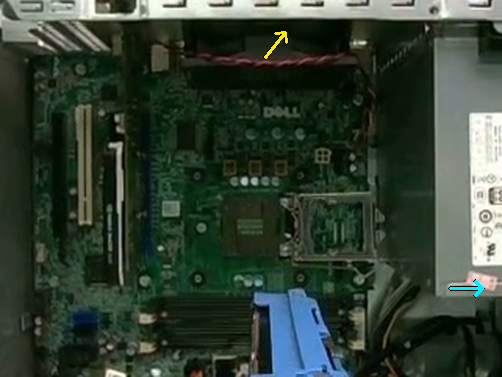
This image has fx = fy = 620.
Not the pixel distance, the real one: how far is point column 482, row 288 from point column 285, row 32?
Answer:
164 mm
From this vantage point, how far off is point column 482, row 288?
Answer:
313 mm
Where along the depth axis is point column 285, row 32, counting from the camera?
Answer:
307 mm
